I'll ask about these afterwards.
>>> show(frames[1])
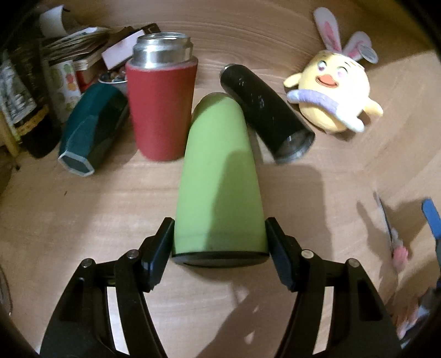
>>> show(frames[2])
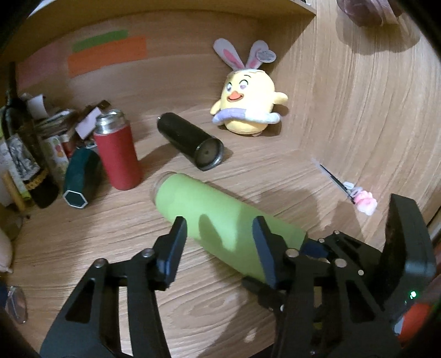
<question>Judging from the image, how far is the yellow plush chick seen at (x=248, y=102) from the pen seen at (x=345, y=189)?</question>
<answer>That's roughly 28.9 cm.</answer>
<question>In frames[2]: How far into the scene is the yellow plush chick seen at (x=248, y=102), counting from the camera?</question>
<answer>35.7 cm or so.</answer>
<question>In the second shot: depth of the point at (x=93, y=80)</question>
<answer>Roughly 27.1 cm.</answer>
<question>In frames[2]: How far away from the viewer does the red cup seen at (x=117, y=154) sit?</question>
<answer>That's 21.5 cm.</answer>
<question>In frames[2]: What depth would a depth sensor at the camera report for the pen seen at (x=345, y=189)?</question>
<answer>Estimated at 27.5 cm.</answer>
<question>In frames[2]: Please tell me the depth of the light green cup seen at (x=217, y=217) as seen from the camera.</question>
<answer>Somewhere near 15.3 cm.</answer>
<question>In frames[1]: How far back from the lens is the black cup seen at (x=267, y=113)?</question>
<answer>Approximately 17.5 cm.</answer>
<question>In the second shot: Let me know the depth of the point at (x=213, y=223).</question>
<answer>About 15.2 cm from the camera.</answer>
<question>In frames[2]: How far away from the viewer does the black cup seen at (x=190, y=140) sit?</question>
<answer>It's 28.4 cm away.</answer>
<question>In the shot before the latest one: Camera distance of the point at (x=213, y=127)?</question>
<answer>I'd say 13.5 cm.</answer>
